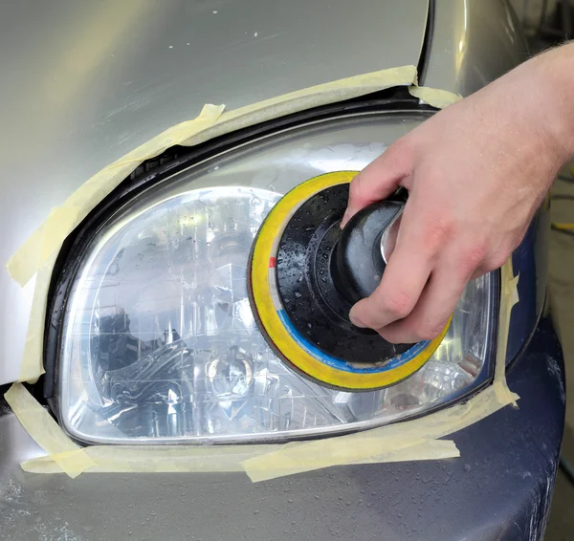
the polishing pad at (320, 293) depth (from camera) (centimetres): 60
measured distance the polishing pad at (320, 293) to the surface at (1, 366) (centimetres): 22
distance camera to the surface at (349, 94) (centimetres): 65
the headlight housing at (202, 317) camera distance (centimetres): 62
distance from camera to the surface at (403, 432) (centimetres): 63
distance camera to the surface at (1, 366) (centimetres): 58
the surface at (13, 188) observed depth (centimetres): 58
